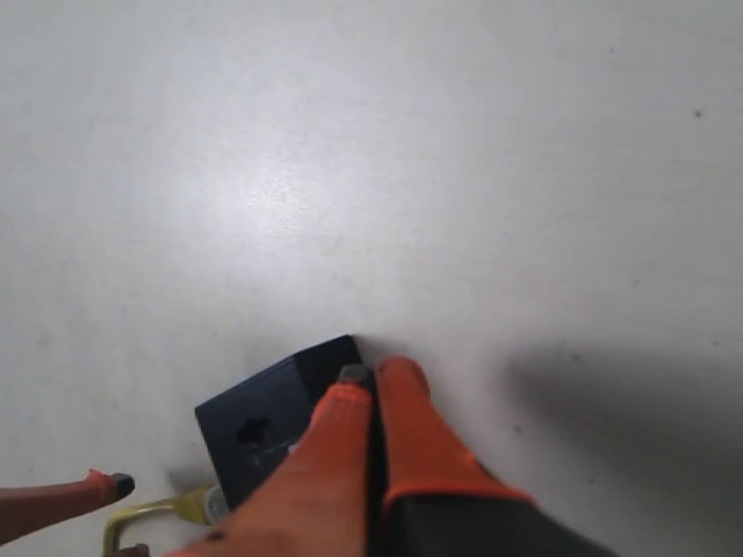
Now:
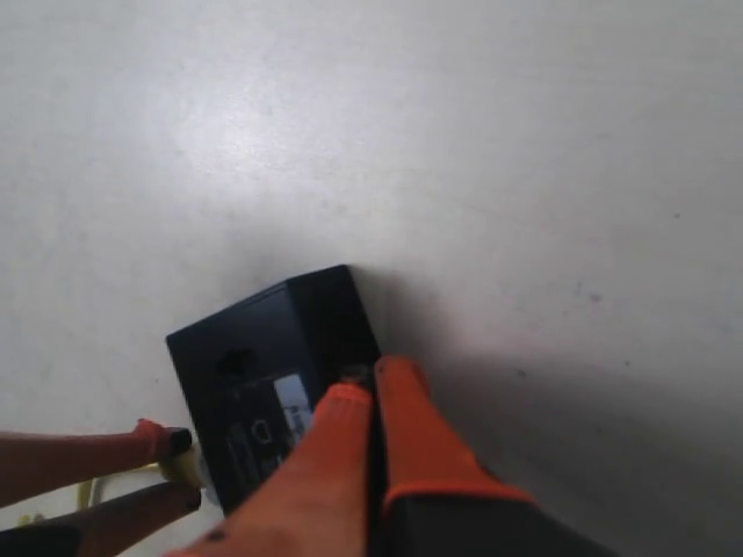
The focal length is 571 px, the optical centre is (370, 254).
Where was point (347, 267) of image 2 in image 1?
[351, 337]
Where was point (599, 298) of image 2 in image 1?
[578, 358]
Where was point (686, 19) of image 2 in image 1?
[627, 112]
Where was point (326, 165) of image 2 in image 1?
[333, 243]
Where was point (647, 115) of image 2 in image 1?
[602, 194]
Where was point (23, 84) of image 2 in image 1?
[71, 178]
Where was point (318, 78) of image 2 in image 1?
[323, 168]
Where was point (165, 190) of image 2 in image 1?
[195, 269]
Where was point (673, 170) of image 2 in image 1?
[630, 241]
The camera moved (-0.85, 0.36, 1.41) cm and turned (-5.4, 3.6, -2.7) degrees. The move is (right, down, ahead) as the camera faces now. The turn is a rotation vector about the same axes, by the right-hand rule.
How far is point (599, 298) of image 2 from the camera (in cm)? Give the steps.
Same point in image 1: (578, 358)
Lens distortion: small
With the camera's turn undone = (578, 358) rotated by (5.4, -3.6, 2.7) degrees = (532, 310)
Shift in x = 532 − 599 = -67 px
Pixels from centre = 532 − 370 = 162 px
Depth = (focal length × move right − pixels from centre × move ahead) ÷ shift = (571 × (-0.85) − 162 × 1.41) ÷ (-67) = (-485.35 − 228.42) ÷ (-67) = -713.77 ÷ (-67) = 10.7 cm
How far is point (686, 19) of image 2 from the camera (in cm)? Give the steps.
Same point in image 1: (627, 112)
Lens distortion: small
With the camera's turn undone = (627, 112) rotated by (5.4, -3.6, 2.7) degrees = (599, 70)
Shift in x = 599 − 686 = -87 px
Pixels from centre = 599 − 370 = 229 px
Depth = (focal length × move right − pixels from centre × move ahead) ÷ shift = (571 × (-0.85) − 229 × 1.41) ÷ (-87) = (-485.35 − 322.89) ÷ (-87) = -808.24 ÷ (-87) = 9.3 cm
